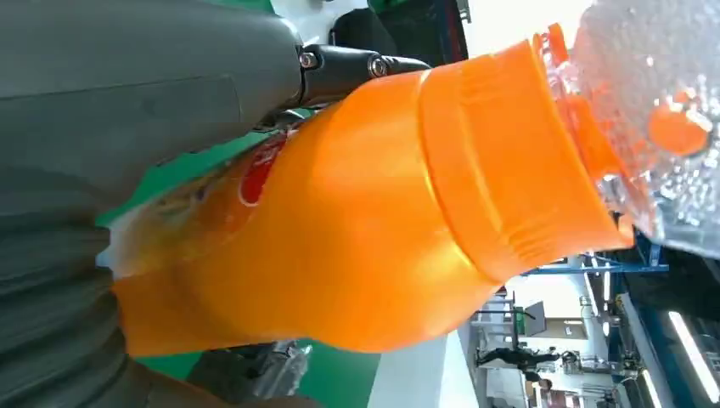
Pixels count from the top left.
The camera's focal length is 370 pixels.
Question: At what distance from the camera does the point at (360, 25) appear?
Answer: 0.804 m

